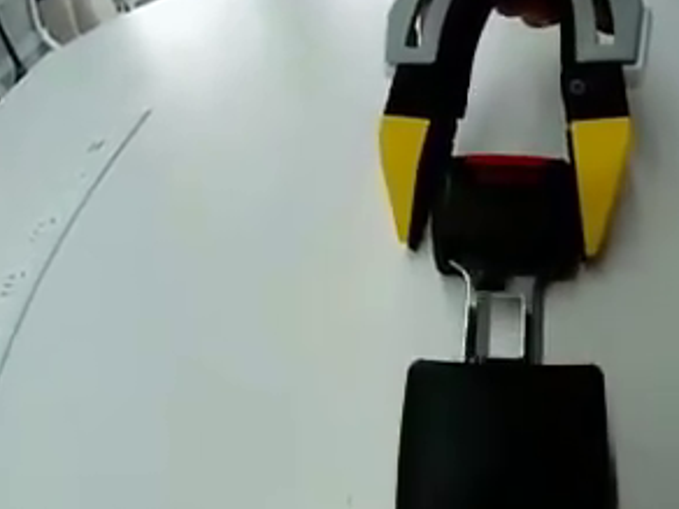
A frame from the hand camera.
Which one is closer up, the surface at (196, 170) or the surface at (494, 228)?

the surface at (494, 228)

How far does the camera sit from the surface at (296, 300)? No need to be exact. Say it as you would aloud.

one hundred eighty-five millimetres

How much is the distance from the surface at (405, 142) to the surface at (161, 296)? No need to be exact. Say it as you would aloud.

one hundred twenty-three millimetres

Check which of the surface at (505, 45) and the surface at (124, 486) is farther from the camera.

the surface at (505, 45)

Report the depth value at the surface at (405, 142). No need to be exact. Say it as you would aloud.

one hundred seventy-two millimetres

Work out how far the surface at (161, 296) is from the camera's viewpoint. No need to be exact. Say it as you would aloud.

two hundred eleven millimetres

Give an estimate of the distance between the surface at (296, 300) and the surface at (124, 486). No need to be exact. Say it as you would aloud.

ninety-seven millimetres

